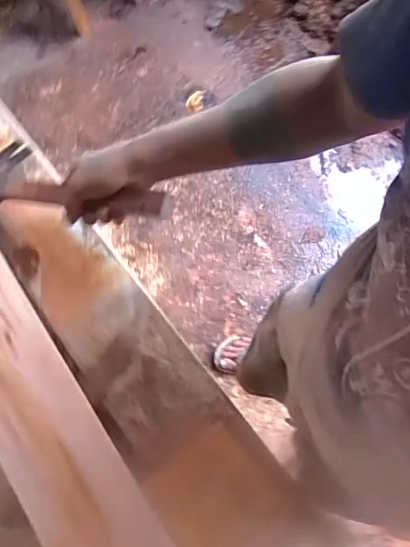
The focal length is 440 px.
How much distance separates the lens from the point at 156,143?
461mm

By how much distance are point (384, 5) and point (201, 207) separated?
1184 millimetres

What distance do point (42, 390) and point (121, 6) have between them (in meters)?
1.704

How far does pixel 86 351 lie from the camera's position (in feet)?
1.721

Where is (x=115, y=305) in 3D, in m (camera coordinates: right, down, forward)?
(-0.112, 0.039, 0.549)

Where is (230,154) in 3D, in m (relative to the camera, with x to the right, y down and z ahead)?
(0.026, -0.126, 0.465)

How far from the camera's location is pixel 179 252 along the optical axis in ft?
4.772

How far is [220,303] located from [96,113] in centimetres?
82.9

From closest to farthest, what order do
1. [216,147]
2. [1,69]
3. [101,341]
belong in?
[216,147] < [101,341] < [1,69]

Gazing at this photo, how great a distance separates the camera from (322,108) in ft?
1.419

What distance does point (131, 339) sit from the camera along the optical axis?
537 mm

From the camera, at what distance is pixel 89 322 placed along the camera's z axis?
534 millimetres

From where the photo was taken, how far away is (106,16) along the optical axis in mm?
1669

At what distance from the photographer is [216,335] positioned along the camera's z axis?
136.6 cm

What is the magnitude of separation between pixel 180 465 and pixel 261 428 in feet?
2.834

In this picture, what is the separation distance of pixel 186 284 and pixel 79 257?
851 millimetres

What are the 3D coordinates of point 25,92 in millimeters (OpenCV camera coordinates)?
(-627, -631, 1496)

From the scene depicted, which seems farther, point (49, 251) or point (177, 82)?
point (177, 82)

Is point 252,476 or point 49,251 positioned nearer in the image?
point 252,476

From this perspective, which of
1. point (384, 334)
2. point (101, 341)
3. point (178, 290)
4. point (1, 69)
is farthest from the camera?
point (1, 69)

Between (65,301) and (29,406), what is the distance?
14.1 cm

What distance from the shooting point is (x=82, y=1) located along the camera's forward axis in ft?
5.280

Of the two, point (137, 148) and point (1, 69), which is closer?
point (137, 148)
